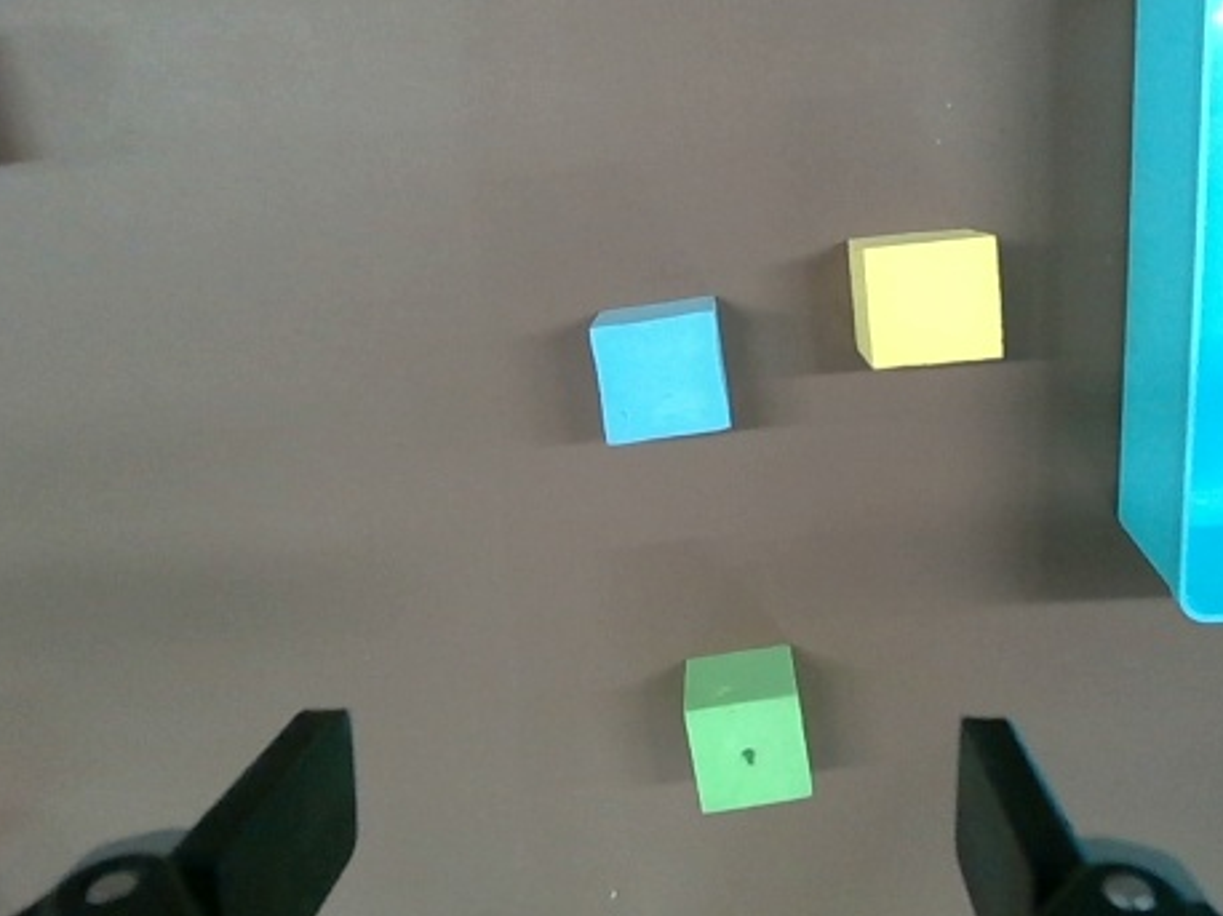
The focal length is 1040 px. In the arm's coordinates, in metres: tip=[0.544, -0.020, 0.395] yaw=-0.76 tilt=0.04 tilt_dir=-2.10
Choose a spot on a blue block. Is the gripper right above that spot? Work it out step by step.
Blue block: at (658, 353)
Going straight down, the gripper lands at: (696, 380)
Gap right in the image ≈ -0.017 m
Gap up in the image ≈ 0.012 m
Image right, in the arm's axes = (cos(yaw), sin(yaw)) = (cos(-0.76), sin(-0.76)) = (0.725, -0.689)
Image up, in the arm's axes = (-sin(yaw), cos(yaw)) = (0.689, 0.725)
Move = gap right × image right + gap up × image up = -0.017 × (0.725, -0.689) + 0.012 × (0.689, 0.725) = (-0.004, 0.020) m
New position = tip + move = (0.544, -0.020) + (-0.004, 0.020) = (0.540, 0.000) m
Length of the move = √((-0.004)² + 0.020²) = 0.02040 m
Lined up (within 0.02 m)? 0.02040 ≥ 0.02, so no
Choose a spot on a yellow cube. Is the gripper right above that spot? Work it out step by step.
Yellow cube: at (925, 287)
Going straight down, the gripper lands at: (696, 380)
Gap right in the image ≈ 0.109 m
Gap up in the image ≈ 0.043 m
Image right, in the arm's axes = (cos(yaw), sin(yaw)) = (cos(-0.76), sin(-0.76)) = (0.725, -0.689)
Image up, in the arm's axes = (-sin(yaw), cos(yaw)) = (0.689, 0.725)
Move = gap right × image right + gap up × image up = 0.109 × (0.725, -0.689) + 0.043 × (0.689, 0.725) = (0.109, -0.044) m
New position = tip + move = (0.544, -0.020) + (0.109, -0.044) = (0.653, -0.064) m
Length of the move = √(0.109² + (-0.044)²) = 0.118 m
Lined up (within 0.02 m)? 0.118 ≥ 0.02, so no
